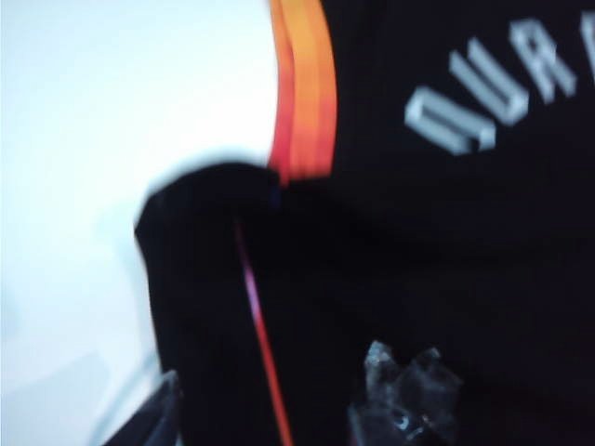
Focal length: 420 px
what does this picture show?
it's a close view of dark sports-style clothing with pale lettering and orange and red stripes, lying on a white surface.
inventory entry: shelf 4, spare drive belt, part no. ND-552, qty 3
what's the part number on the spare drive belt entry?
the part number is ND-552.
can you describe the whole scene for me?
black fabric fills most of the view, with part of a word in light letters at the upper right and a striped orange and red band near the top. a thin red line runs down the lower part of the fabric. the background on the left is bright white, and what look like clear gripper fingers poke in at the bottom.
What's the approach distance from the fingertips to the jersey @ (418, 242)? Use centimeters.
About 8.2 centimeters.
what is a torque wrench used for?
it's used to tighten a bolt or nut to a set amount of torque.
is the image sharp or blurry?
it's pretty blurry, and the dark areas hide most of the detail.
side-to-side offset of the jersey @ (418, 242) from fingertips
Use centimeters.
5.4 centimeters to the right.
